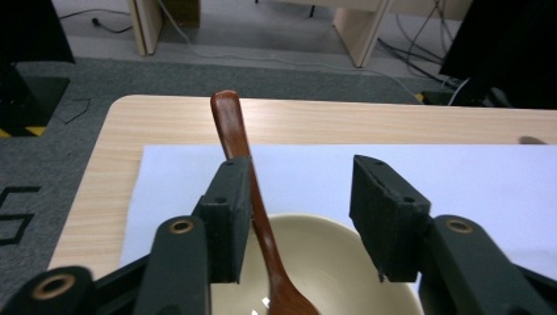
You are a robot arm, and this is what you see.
1. Quick check: how far is the bowl @ x=329, y=256 from the point at x=118, y=38 in m? Tell me briefly.
About 1.780 m apart.
2. Distance of the bowl @ x=329, y=256 from the lens in m? Answer in a sentence.
It's 0.177 m away.
3. Depth reading at the point at x=347, y=12 in m? Tell me briefly.
Somewhere near 1.810 m.
